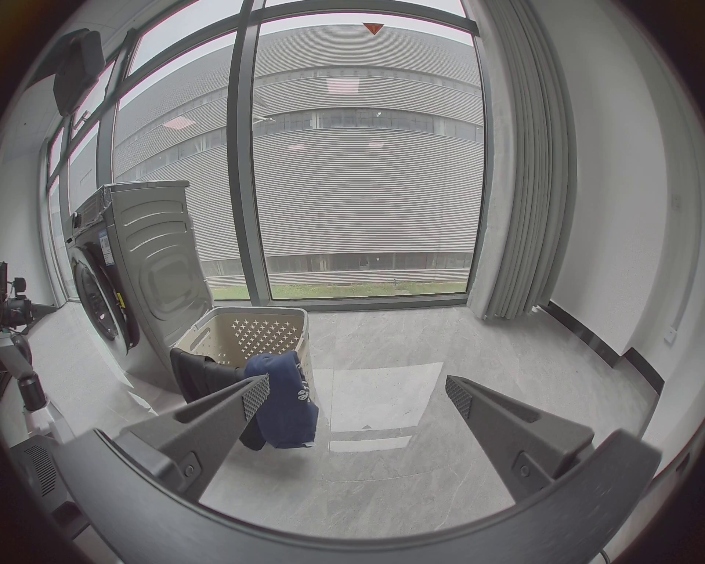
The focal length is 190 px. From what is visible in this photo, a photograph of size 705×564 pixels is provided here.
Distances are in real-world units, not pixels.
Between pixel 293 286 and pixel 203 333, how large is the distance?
2.405 feet

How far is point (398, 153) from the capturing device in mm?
941

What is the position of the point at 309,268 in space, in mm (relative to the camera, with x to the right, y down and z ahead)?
(-271, -87, 1193)

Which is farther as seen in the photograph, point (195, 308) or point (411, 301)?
point (411, 301)

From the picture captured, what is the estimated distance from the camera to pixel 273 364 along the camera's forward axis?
369mm

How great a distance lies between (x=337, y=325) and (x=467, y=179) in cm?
121.3

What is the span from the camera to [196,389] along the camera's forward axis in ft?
1.21

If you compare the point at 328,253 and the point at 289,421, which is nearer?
the point at 289,421

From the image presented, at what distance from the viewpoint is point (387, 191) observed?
3.379ft

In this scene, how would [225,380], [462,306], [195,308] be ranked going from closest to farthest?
[225,380], [195,308], [462,306]

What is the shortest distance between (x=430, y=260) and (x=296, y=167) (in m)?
1.00

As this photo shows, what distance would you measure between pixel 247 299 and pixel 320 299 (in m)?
0.53

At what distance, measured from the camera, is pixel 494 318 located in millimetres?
1075

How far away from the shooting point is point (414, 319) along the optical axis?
112.9 cm

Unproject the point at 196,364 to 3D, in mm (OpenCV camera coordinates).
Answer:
(-389, 205, 372)

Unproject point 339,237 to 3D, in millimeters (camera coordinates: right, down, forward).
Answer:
(-76, -267, 1126)

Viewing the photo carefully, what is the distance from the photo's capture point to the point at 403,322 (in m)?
1.11

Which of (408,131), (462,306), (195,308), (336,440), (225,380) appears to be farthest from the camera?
(462,306)

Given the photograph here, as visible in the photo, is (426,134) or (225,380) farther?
(426,134)

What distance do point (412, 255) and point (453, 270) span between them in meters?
0.34

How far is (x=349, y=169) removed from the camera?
0.97 meters

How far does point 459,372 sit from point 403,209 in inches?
36.12

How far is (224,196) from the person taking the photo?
96.3cm
